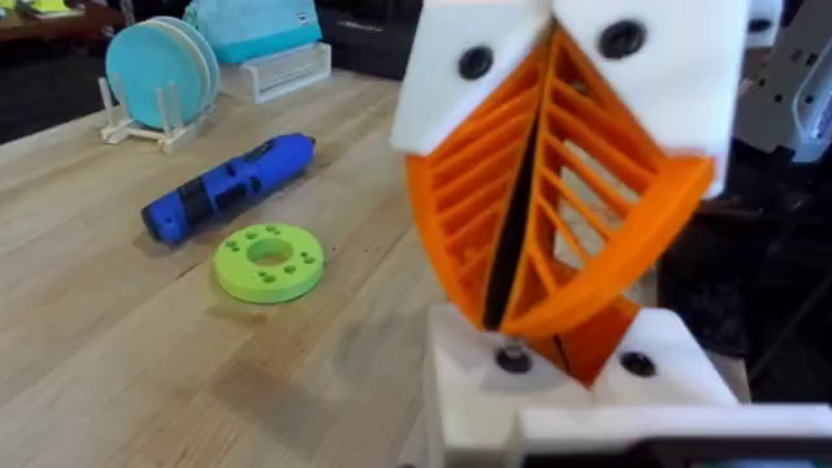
the blue screwdriver est. width: 4 cm
estimated depth of the green disc: 41 cm
